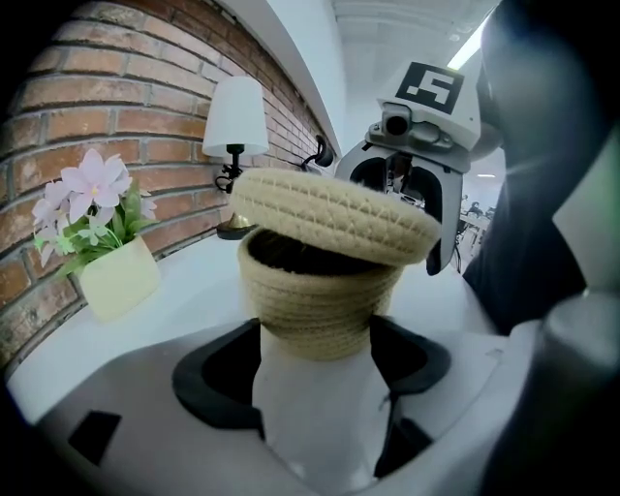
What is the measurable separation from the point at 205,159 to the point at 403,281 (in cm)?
52.2

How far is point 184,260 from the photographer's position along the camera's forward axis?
23.8 cm

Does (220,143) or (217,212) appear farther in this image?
(217,212)

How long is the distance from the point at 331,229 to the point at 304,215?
13 mm

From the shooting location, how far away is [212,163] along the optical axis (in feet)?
1.05

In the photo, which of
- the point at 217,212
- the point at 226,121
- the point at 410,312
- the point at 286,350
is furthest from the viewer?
the point at 217,212

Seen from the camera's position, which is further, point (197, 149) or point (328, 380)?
point (197, 149)

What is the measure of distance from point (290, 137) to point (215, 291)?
864 mm

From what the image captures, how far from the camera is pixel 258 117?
261 millimetres

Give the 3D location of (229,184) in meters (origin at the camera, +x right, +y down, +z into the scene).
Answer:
(-0.221, -0.167, 0.342)

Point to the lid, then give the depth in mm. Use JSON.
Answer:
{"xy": [333, 218], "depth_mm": 60}

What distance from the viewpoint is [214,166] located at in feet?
1.08

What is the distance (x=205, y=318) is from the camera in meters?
0.14

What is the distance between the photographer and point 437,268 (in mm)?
112

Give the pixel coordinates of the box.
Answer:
[319,300]

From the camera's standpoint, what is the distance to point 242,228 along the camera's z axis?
349mm

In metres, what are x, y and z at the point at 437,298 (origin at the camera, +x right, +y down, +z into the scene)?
(0.195, 0.081, 0.180)

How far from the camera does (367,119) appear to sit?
7.064 ft

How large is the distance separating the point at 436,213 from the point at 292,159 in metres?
0.87
